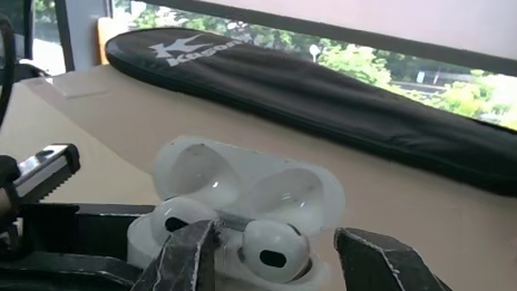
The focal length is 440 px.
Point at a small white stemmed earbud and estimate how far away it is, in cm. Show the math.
Position in the image: (274, 251)
Edge pixels: (242, 244), (308, 259)
Apparent size = √((308 − 242)² + (259 − 244)²) = 68 px
Physical size ≈ 1.8 cm
Distance from the camera = focal length × physical size / apparent size = 440 × 1.8 / 68 = 11.6 cm
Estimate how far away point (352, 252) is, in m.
0.099
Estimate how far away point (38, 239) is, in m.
0.145
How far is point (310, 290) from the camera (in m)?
0.119
